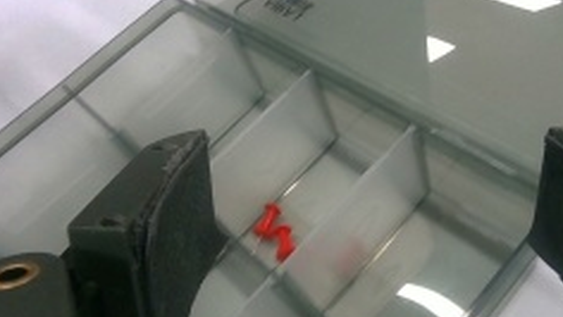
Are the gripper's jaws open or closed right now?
The gripper is open, with its dark fingers well apart on either side of the view.
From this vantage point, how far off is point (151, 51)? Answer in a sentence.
Its depth is about 25.6cm.
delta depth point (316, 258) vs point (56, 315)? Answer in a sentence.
My estimate is 9.5cm.
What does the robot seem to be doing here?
It seems to be working over a clear divided box, perhaps to pick up or put down small items.
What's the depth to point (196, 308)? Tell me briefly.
Close to 19.9cm.
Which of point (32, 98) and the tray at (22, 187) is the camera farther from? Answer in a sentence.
My answer is point (32, 98).
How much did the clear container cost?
I can't tell its price from the photo.
